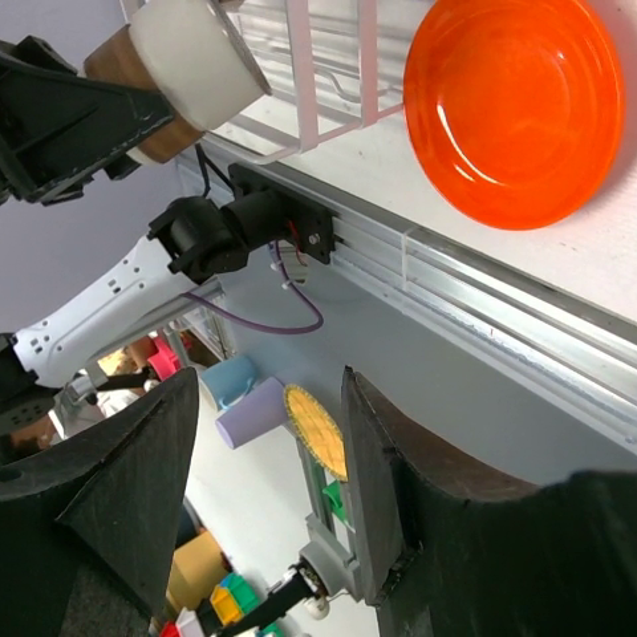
Please say whether the white dish rack at (331, 56) appears left or right of the orange-red plate at (512, 82) in the photo.
=> left
Does moving the gripper forward 0.22 m result in the fingertips stopping short of the white dish rack at (331, 56)?
=> yep
If we drive the gripper forward 0.5 m, do the fingertips go past the point where they'd be even with the orange-red plate at (512, 82)?
=> yep
